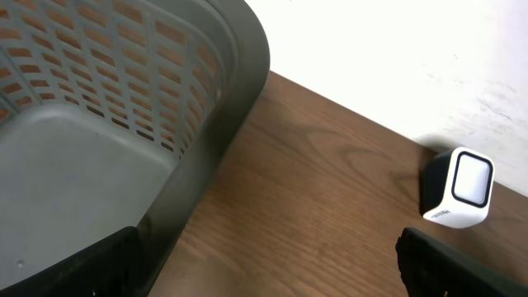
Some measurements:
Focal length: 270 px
Operator: Would tapping the white barcode scanner from the right move it closer to the middle of the image?
Robot: Yes
Operator: Scanning sideways across the image, starting from which edge, left or right, would the white barcode scanner turn up sooner?
Robot: Right
